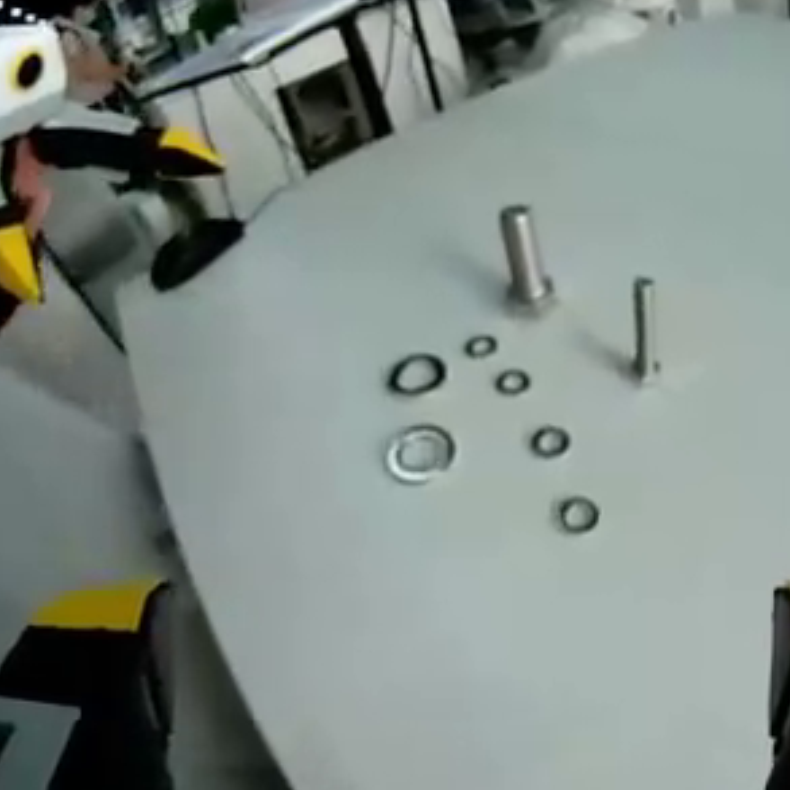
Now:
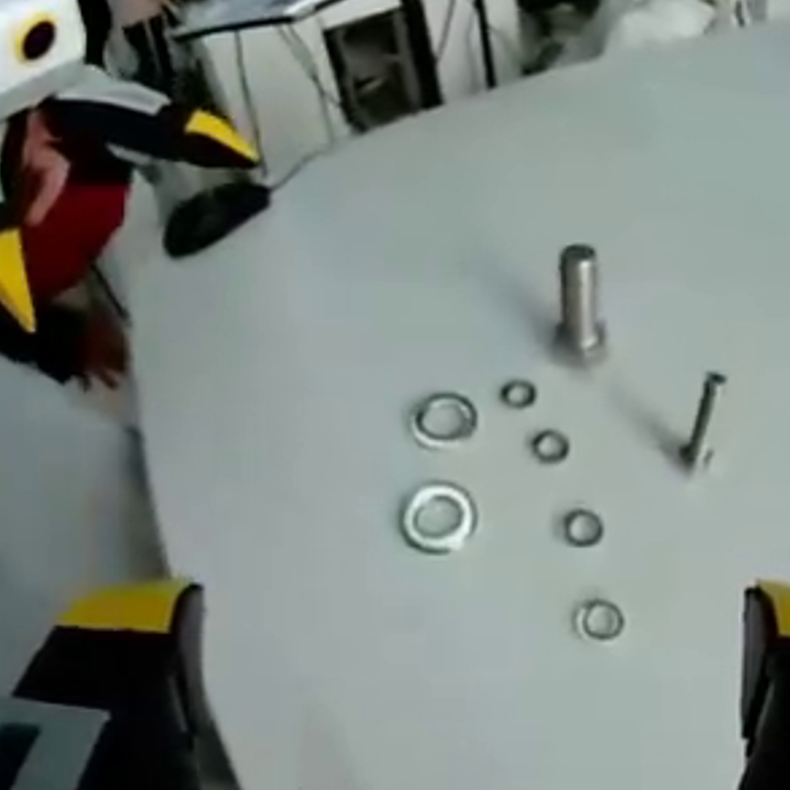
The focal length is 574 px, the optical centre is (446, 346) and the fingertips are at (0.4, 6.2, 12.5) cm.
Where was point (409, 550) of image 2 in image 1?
[394, 484]
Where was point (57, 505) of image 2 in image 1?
[70, 502]
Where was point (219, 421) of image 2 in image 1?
[215, 414]
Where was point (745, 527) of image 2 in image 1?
[700, 423]
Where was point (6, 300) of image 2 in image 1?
[16, 288]
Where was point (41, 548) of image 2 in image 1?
[56, 539]
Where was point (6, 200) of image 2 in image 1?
[9, 204]
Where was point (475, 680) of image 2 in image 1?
[466, 586]
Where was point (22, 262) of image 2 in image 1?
[29, 255]
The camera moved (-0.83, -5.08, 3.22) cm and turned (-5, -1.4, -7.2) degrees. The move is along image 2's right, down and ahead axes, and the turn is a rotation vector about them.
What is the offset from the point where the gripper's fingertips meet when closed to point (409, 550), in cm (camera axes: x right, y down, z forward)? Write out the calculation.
Same point in image 1: (394, 484)
Lens distortion: small
Without the rotation = (394, 484) rotated by (5, 1.4, 7.2) degrees = (395, 425)
Disparity in y = 425 − 550 = -125 px
Pixels from centre = 425 − 346 = 79 px
Depth = (focal length × move down − pixels from centre × move ahead) / disparity = (574 × (-5.08) − 79 × 3.22) / (-125) = (-2915.92 − 254.38) / (-125) = -3170.3 / (-125) = 25.4 cm
Right of the camera ≈ -1.7 cm
Down from the camera ≈ 9.4 cm
From the fingertips = (right, down, depth) − fingertips = (-1.7, 9.4, 25.4) − (0.4, 6.2, 12.5) = (-2.1, 3.2, 12.9) cm
Between the fingers? no
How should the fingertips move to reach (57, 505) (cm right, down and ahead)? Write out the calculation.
Same point in image 1: (70, 502)
Lens distortion: too large to triangulate
Depth ≈ 26.0 cm
Right of the camera ≈ -21.9 cm
Down from the camera ≈ 8.9 cm
From the fingertips = (right, down, depth) − fingertips = (-21.9, 8.9, 26.0) − (0.4, 6.2, 12.5) = (-22.3, 2.7, 13.5) cm
Between the fingers? no
